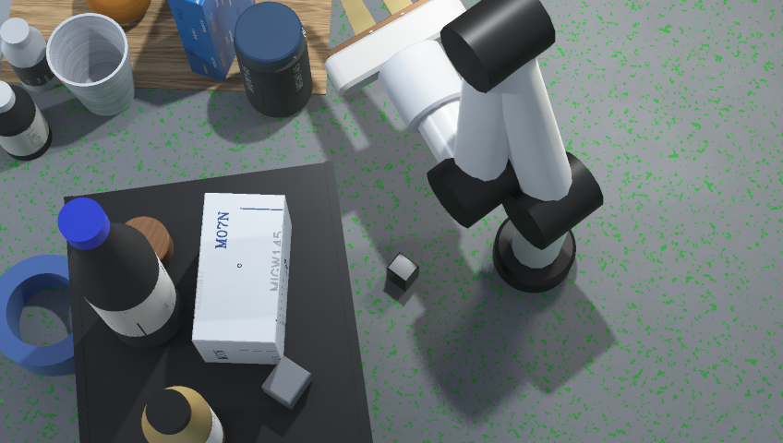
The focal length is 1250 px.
[request] closer to camera: the cup @ (93, 60) or the bottle @ (120, 275)?
[reply] The bottle.
[request] how far away is the block @ (403, 271) from the camera in this shot
[reply] 1.28 m.
[request] Distance of the spot at pixel (218, 305) from camera < 0.54 m? Reply YES or NO.
[reply] NO.
[request] i need the depth for the spot at pixel (121, 96)
[reply] 1.34 m.
[request] Work out how far the spot at pixel (73, 64) is from the camera's viewpoint.
[reply] 1.34 m.
[request] Where along the depth axis is the spot at pixel (5, 213), counting from the camera?
[reply] 1.34 m.
[request] How far from the camera would you say the spot at pixel (7, 116) is?
[reply] 1.27 m.
[request] What's the distance from my viewpoint to the spot at pixel (686, 281)?
[reply] 1.31 m.
